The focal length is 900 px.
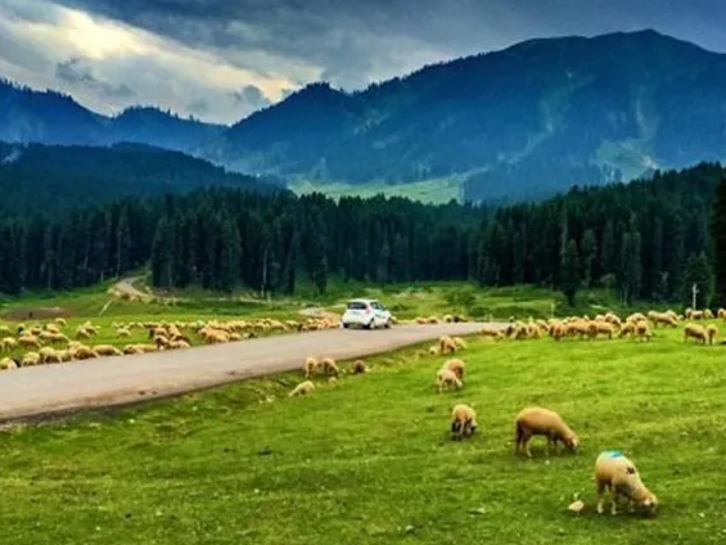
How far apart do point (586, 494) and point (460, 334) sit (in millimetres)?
45303

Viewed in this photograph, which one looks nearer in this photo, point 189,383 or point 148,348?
point 189,383

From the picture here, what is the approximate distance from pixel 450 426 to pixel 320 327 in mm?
48907

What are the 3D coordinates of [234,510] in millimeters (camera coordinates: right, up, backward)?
(-2499, -4646, -17841)

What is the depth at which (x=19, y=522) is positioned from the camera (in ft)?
57.7

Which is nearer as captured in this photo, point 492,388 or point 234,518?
point 234,518

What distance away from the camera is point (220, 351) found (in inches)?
2056

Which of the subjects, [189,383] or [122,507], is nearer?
[122,507]

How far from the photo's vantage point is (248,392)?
119 ft

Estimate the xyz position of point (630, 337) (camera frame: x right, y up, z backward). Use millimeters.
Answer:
(13183, -3211, -44050)

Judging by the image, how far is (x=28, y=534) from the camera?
16814mm

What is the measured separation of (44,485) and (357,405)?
473 inches

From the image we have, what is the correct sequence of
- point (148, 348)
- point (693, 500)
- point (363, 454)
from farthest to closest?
point (148, 348) > point (363, 454) > point (693, 500)

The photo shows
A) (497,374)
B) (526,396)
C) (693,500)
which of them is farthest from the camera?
(497,374)

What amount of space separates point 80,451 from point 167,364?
61.5 ft

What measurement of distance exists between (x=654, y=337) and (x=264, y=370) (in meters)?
18.9

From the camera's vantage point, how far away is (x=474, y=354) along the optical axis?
4420cm

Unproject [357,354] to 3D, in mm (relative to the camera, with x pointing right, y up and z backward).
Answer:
(-264, -4393, -48642)

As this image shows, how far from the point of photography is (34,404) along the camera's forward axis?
1249 inches

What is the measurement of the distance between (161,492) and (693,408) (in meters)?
14.1

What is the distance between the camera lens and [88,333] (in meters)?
63.4

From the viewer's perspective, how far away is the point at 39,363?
154 feet

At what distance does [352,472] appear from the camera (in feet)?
66.7
